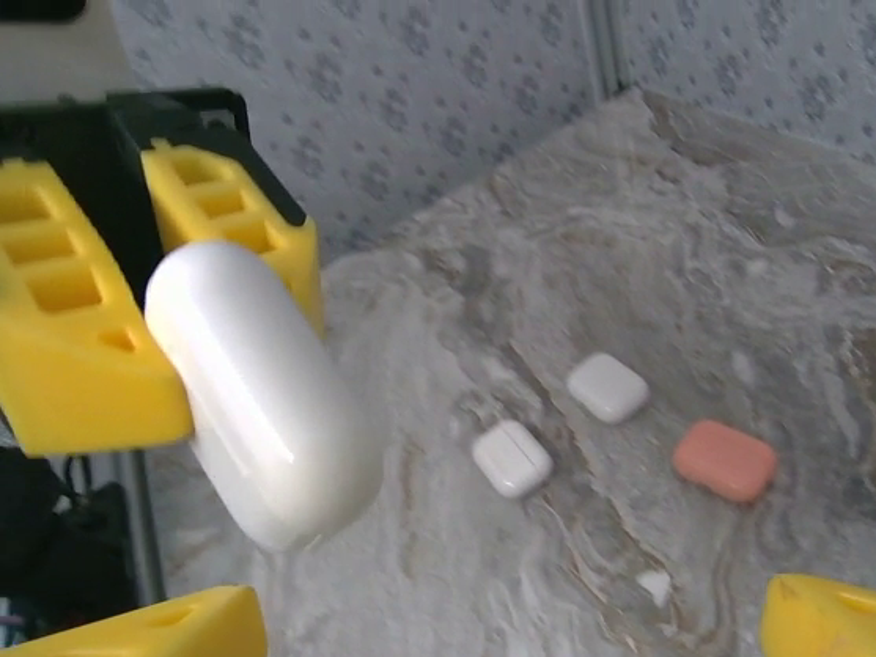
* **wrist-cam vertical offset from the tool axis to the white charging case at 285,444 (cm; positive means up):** +2
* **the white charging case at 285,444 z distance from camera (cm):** 10
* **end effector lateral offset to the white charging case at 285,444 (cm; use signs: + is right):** -4
